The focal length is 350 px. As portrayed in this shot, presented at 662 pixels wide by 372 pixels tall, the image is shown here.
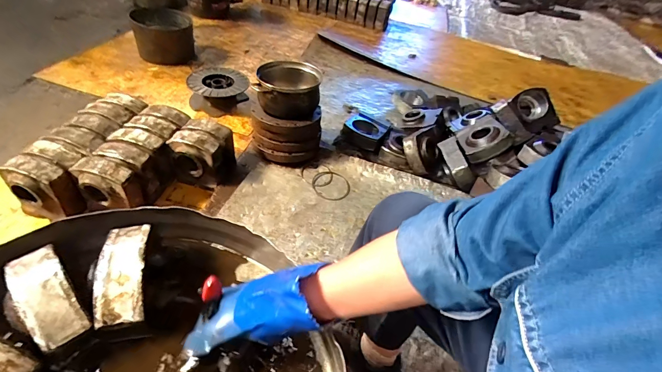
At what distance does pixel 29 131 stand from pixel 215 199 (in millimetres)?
844

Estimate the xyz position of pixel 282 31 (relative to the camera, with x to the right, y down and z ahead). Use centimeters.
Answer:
(-29.4, -93.2, 208.5)

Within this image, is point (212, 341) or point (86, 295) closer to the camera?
point (212, 341)

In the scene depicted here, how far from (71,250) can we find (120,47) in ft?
5.389

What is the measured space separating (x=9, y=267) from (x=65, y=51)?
5.945 feet

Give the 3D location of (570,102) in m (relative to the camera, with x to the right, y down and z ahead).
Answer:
(1.571, -0.545, 2.269)

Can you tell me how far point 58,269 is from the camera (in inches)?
19.38

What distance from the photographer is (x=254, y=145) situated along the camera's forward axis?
49.44 inches

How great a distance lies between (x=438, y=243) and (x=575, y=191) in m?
0.130

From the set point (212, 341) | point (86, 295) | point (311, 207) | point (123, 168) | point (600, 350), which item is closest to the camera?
point (600, 350)

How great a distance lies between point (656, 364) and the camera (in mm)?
183

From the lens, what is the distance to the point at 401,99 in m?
1.624

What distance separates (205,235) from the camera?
0.625m

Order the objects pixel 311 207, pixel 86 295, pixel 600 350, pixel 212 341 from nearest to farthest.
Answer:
1. pixel 600 350
2. pixel 212 341
3. pixel 86 295
4. pixel 311 207

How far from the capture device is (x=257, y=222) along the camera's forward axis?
1.068 metres

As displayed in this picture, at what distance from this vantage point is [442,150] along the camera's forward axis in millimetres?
1313

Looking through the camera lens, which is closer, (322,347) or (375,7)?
(322,347)

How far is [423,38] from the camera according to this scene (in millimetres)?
2461

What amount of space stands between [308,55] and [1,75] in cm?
135.8

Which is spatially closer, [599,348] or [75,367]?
[599,348]

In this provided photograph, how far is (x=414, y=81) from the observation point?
1828 mm

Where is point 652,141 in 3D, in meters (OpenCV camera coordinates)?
(0.196, -0.027, 0.211)

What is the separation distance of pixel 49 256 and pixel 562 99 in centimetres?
270.2
